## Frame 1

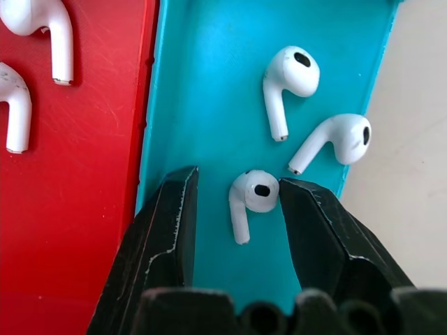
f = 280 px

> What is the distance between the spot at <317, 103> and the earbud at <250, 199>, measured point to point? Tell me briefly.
Around 4.2 cm.
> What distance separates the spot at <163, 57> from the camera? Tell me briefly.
The camera is 7.7 cm from the spot at <163, 57>.
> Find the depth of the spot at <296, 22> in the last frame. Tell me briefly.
About 9.4 cm from the camera.
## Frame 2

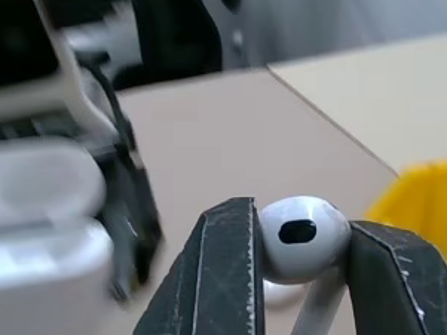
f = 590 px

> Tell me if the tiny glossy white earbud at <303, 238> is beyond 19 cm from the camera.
no
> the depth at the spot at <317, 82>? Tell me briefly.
Maybe 74.6 cm.
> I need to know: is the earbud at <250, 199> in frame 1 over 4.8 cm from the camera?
yes
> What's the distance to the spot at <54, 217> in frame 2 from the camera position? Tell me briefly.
14.1 cm, roughly.
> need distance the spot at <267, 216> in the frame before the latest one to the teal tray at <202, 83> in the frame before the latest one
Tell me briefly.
About 5.6 cm.
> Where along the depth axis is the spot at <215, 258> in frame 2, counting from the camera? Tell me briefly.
Estimated at 7.5 cm.
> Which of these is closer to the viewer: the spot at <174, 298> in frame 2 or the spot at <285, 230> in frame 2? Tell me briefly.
The spot at <174, 298> in frame 2 sits closer.
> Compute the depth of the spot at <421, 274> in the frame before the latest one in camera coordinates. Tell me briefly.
Close to 11.6 cm.
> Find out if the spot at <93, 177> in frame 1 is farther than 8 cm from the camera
yes
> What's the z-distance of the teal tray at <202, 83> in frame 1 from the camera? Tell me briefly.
9.8 cm from the camera.
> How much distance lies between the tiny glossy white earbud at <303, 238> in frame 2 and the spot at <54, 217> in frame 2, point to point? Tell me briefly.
Somewhere around 7.1 cm.
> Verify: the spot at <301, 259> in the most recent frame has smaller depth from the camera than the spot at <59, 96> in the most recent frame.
yes
